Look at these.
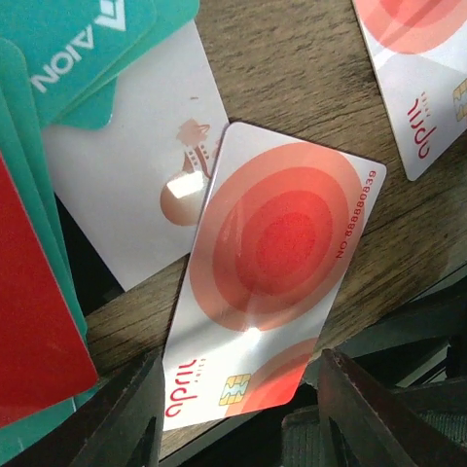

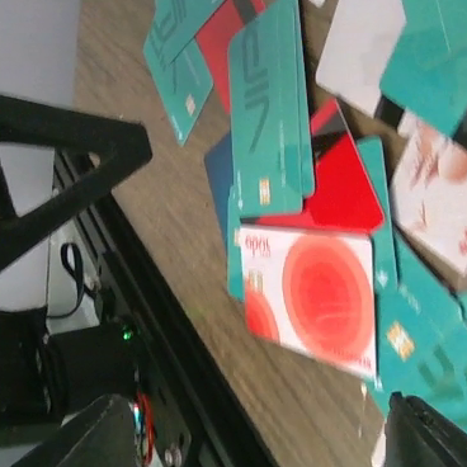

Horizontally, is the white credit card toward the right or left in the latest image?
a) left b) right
b)
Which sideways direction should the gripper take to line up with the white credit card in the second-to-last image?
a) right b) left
a)
